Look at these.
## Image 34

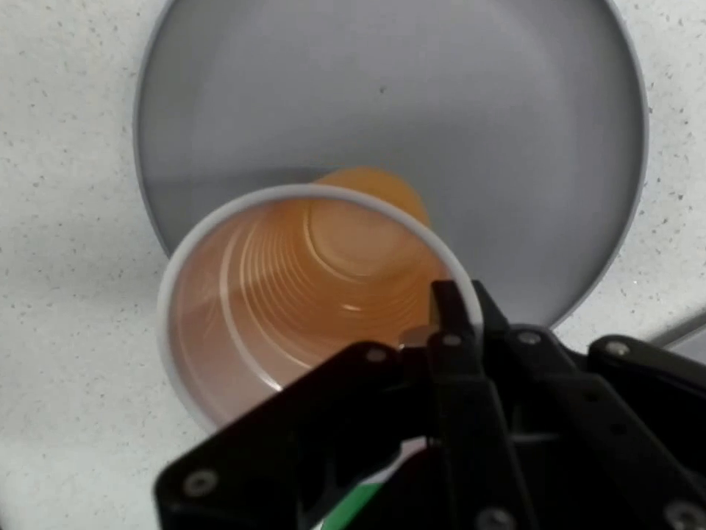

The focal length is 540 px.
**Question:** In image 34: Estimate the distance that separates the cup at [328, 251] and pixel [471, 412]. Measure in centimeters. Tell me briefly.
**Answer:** ~16.7 centimetres

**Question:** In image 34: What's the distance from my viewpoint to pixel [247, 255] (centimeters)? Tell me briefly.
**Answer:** Approximately 19.7 centimetres.

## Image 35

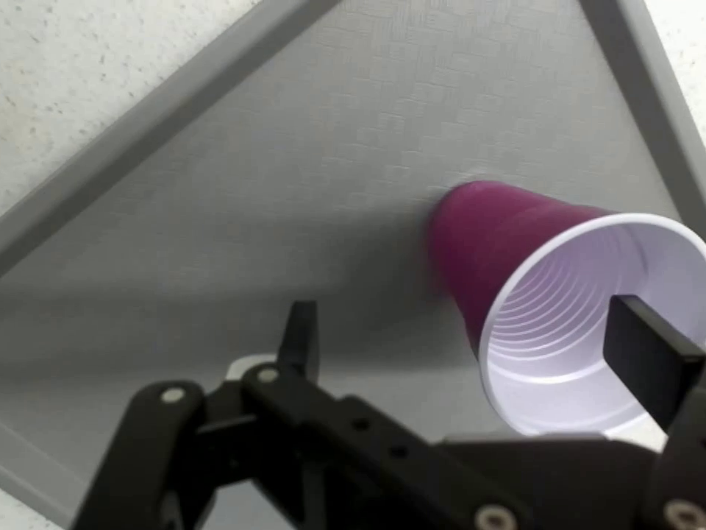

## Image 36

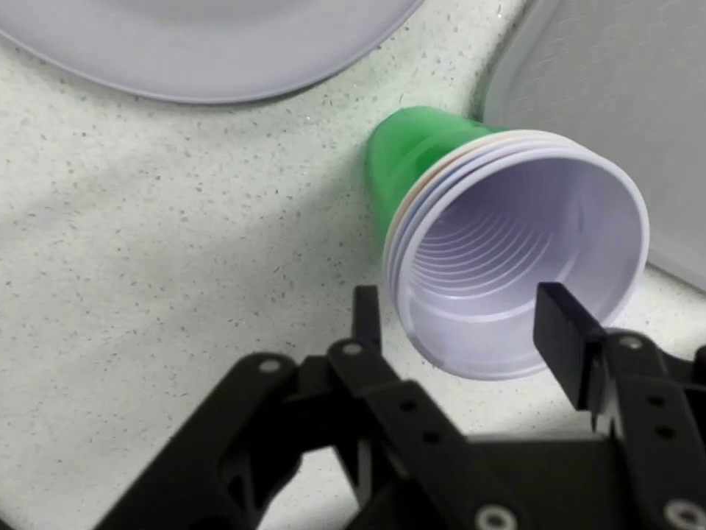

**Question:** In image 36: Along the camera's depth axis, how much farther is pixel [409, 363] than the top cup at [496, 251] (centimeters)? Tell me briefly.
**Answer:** Just about 13.6 centimetres.

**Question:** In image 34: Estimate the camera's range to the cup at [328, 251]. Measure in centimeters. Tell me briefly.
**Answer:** About 25.4 centimetres.

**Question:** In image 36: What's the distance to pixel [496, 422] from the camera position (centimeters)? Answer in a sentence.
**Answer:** I'd estimate 43.7 centimetres.

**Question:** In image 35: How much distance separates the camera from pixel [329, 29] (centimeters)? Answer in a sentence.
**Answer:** It's 25.3 centimetres away.

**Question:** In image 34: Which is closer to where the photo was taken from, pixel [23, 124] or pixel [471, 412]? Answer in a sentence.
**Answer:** Pixel [471, 412] is closer to the camera.

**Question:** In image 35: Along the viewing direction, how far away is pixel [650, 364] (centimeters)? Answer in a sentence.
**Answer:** Pixel [650, 364] sits about 13.5 centimetres away.

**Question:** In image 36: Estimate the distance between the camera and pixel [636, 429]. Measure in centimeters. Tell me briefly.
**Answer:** 8.9 centimetres from the camera.

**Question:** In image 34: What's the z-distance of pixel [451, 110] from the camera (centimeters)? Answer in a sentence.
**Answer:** It's 28.1 centimetres away.

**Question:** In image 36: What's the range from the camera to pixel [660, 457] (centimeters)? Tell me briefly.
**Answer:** Around 8.1 centimetres.

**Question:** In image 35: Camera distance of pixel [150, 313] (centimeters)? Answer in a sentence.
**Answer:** It's roughly 29.9 centimetres from the lens.

